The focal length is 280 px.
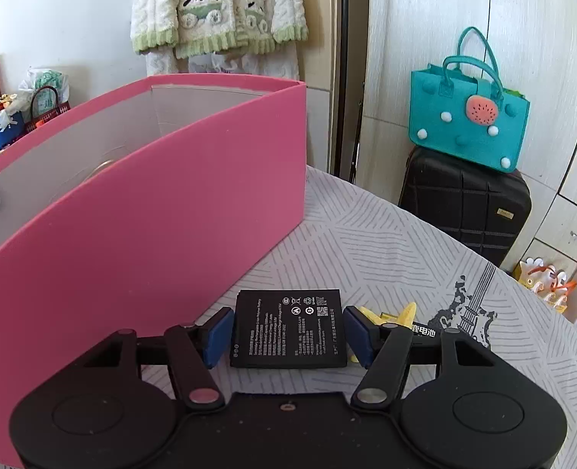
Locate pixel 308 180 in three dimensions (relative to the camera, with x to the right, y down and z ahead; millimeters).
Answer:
(19, -52, 270)

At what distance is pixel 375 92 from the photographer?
803 millimetres

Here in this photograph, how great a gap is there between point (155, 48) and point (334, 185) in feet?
2.371

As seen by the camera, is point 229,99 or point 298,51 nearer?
point 229,99

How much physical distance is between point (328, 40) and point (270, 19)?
23.2 cm

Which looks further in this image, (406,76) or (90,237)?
(406,76)

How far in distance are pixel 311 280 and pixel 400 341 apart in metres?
0.110

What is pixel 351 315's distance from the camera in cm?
11.7

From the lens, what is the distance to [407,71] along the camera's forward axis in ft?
2.300

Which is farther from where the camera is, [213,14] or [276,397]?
[213,14]

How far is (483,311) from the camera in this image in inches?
6.40

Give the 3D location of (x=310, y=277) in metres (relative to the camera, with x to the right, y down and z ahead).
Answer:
(0.015, 0.029, 0.191)

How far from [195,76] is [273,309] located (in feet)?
0.677

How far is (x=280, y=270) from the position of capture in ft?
0.640

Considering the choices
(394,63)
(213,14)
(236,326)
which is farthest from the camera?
(394,63)

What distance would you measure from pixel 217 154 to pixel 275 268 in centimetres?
9.6

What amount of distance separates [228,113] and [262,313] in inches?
3.88

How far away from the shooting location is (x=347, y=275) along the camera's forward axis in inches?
7.53

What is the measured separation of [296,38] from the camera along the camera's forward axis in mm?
790

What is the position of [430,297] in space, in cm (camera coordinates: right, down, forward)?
(9.8, 4.2, 17.5)

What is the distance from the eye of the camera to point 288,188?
19.3 cm

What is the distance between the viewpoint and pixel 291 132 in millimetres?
169

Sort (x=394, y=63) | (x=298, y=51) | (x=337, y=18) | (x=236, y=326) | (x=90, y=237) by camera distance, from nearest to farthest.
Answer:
(x=90, y=237), (x=236, y=326), (x=394, y=63), (x=337, y=18), (x=298, y=51)
